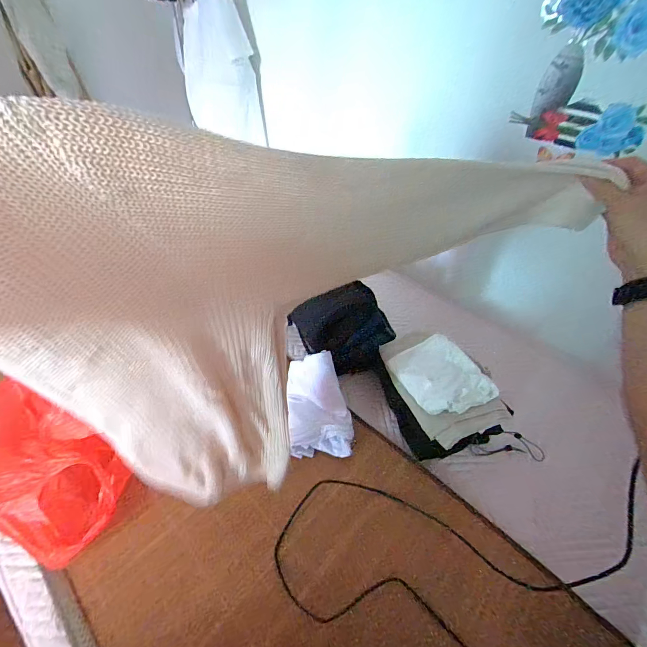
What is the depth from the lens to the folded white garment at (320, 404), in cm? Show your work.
Edge pixels: (324, 351), (331, 455)
True span across the line of sight ≈ 23.8 cm
Apparent span = √((331 - 324)² + (455 - 351)²) = 104 px
Focal length ≈ 340 px
Distance from the camera = focal length · true span / apparent span = 340 · 23.8 / 104 = 77.8 cm
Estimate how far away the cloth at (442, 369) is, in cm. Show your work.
Edge pixels: (387, 362), (498, 395)
True span across the line of sight ≈ 25.8 cm
Apparent span = √((498 - 387)² + (395 - 362)²) = 116 px
Distance from the camera = focal length · true span / apparent span = 340 · 25.8 / 116 = 75.6 cm
